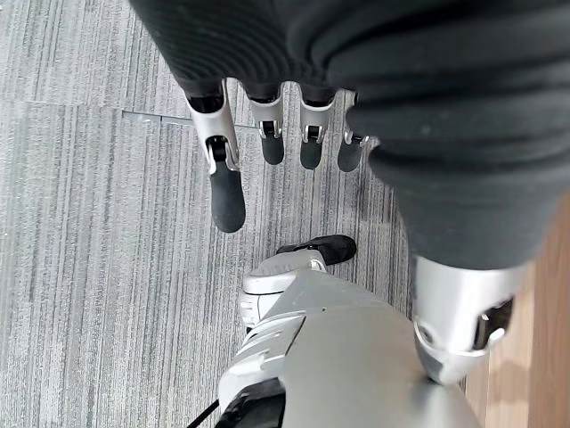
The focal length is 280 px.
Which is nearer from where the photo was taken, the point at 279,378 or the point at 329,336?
the point at 279,378

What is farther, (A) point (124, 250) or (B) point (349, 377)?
(A) point (124, 250)

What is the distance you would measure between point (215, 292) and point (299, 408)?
566mm

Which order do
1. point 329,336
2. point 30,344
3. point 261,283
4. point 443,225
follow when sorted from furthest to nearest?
point 30,344 → point 261,283 → point 329,336 → point 443,225

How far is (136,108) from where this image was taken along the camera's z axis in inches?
23.97

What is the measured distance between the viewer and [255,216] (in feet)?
2.060

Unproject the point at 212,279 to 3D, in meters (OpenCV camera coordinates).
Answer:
(-0.171, 0.112, 0.615)

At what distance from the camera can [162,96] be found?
0.614m

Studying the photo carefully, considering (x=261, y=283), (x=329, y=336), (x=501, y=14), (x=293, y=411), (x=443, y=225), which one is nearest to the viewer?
(x=501, y=14)

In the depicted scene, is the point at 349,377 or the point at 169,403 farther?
the point at 169,403

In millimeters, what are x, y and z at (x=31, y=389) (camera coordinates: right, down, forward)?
(-528, 329, 567)

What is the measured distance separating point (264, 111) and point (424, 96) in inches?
5.01

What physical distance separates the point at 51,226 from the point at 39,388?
1.092ft

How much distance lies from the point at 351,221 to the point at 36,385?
74.5 centimetres

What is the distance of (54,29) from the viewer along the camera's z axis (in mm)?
596

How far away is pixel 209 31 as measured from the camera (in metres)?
0.063

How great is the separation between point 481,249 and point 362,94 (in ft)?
0.137

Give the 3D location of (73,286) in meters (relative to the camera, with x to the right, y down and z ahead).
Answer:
(-0.450, 0.121, 0.585)

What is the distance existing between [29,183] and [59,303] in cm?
25.7

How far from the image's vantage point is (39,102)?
1.932ft

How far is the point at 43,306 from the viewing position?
577mm

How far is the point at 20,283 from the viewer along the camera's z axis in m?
0.575

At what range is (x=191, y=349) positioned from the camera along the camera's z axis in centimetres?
60.7
